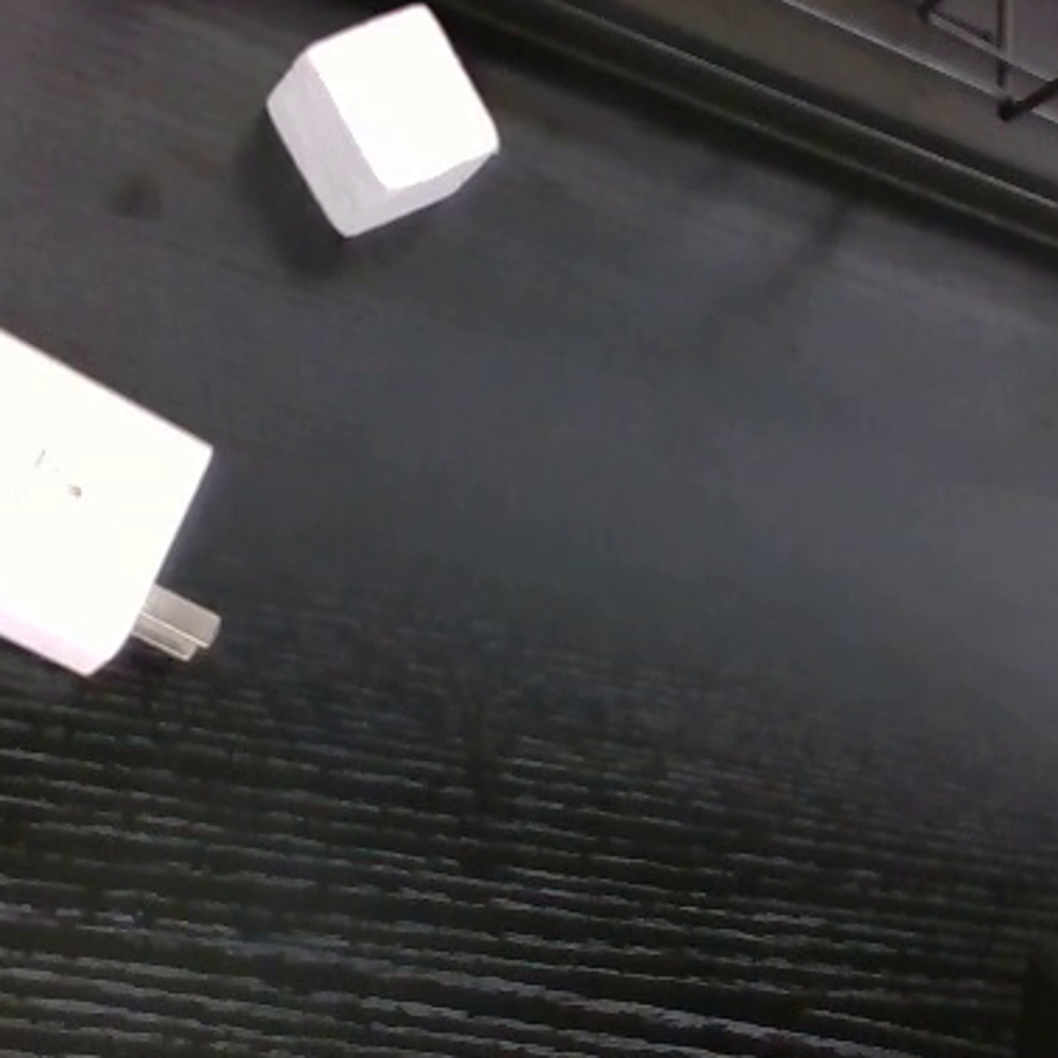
1. Does a 7 cm opening suffice to grasp the white cube located at (379,118) across its width?
Yes.
2. Checking: how far is the white cube located at (379,118) from my camera right now? Report lengths in centimetres. A rough figure will do.
37
